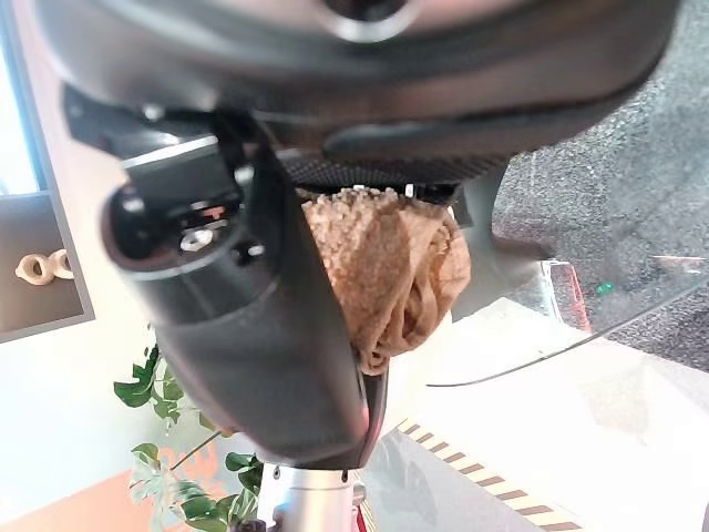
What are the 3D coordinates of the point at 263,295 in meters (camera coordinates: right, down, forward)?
(-0.019, 0.004, 0.068)

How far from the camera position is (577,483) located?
2.185 ft

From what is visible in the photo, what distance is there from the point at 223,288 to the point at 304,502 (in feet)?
0.491

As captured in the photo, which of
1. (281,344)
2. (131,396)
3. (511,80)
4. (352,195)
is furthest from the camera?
(131,396)

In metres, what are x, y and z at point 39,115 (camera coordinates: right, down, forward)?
(-1.145, -0.586, 1.203)

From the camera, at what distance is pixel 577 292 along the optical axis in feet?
1.909

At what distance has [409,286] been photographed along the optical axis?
0.381 feet

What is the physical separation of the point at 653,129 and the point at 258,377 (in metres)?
0.612

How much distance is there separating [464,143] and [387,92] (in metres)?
0.018

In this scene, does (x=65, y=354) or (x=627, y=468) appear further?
(x=65, y=354)

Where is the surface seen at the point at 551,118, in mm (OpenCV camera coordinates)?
(31, -25, 53)

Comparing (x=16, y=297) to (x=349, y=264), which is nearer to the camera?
(x=349, y=264)

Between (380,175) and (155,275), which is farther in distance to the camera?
(380,175)

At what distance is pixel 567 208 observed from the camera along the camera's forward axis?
1.855ft

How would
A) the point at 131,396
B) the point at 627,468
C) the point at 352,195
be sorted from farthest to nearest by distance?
the point at 131,396 > the point at 627,468 > the point at 352,195

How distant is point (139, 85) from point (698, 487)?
0.802 meters

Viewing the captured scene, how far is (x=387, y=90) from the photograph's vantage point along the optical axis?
0.048 meters

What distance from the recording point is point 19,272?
1.093m

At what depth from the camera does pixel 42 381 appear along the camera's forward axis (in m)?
1.058

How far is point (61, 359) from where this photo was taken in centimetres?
109.9

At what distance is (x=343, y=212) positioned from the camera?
0.114 m

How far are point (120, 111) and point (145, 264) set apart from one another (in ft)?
0.084

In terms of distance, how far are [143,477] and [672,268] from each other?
123.3 centimetres
